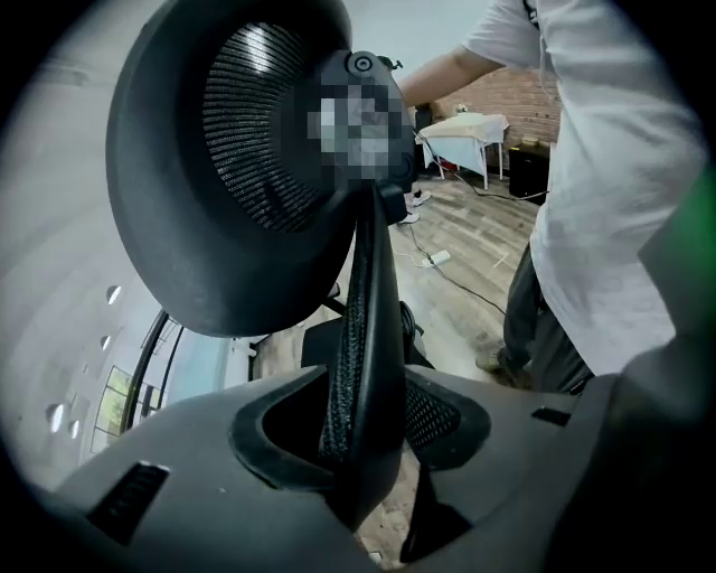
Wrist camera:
more distant of the spot at pixel (481, 156) / the spot at pixel (465, 274): spot at pixel (481, 156)
viewer distance to the spot at pixel (443, 179) (m): 2.25
depth reading for the spot at pixel (490, 309) (m): 0.98
the spot at pixel (489, 168) depth (m): 1.96
distance from camera to the spot at pixel (239, 341) (m): 1.68
the spot at pixel (467, 216) camera distance (m): 1.58
